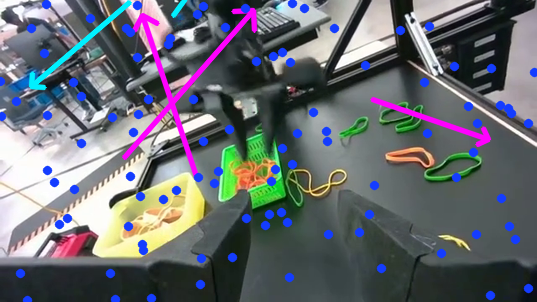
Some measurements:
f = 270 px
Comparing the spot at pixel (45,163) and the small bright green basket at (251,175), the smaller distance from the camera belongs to the small bright green basket at (251,175).
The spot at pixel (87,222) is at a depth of 2.38 metres.
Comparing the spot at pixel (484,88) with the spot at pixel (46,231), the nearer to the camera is the spot at pixel (484,88).
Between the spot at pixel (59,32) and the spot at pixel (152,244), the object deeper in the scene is the spot at pixel (59,32).
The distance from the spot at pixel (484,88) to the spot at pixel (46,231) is 3.38 metres.
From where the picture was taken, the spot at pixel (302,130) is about 0.61 metres away.
